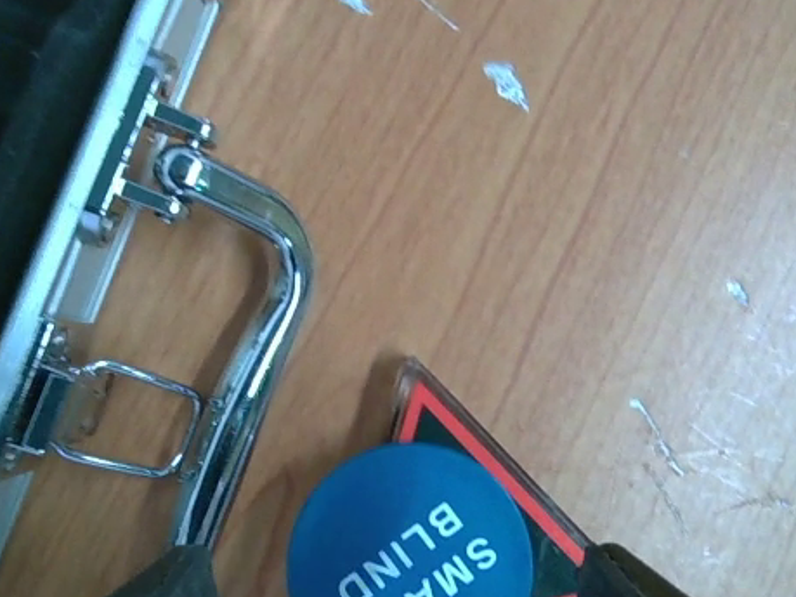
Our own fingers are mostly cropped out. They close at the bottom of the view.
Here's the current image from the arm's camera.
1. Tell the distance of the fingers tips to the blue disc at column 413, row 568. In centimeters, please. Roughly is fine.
Around 4 centimeters.
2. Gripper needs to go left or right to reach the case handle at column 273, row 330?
Left.
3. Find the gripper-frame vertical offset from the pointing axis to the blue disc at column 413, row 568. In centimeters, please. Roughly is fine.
2 centimeters down.
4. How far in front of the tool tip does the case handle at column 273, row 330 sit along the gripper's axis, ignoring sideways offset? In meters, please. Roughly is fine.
Around 0.05 meters.
